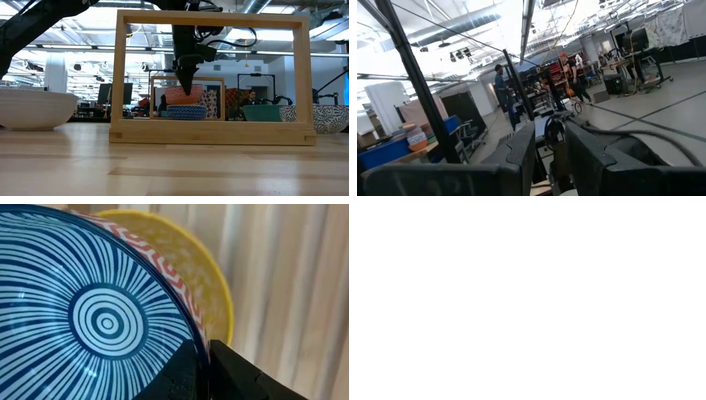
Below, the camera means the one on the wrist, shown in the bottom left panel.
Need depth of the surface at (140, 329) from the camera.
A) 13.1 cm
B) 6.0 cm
A
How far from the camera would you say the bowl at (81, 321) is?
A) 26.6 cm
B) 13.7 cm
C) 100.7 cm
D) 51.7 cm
B
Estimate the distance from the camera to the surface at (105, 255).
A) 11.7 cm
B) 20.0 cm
A
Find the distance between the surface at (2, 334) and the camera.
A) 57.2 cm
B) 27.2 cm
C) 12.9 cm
C
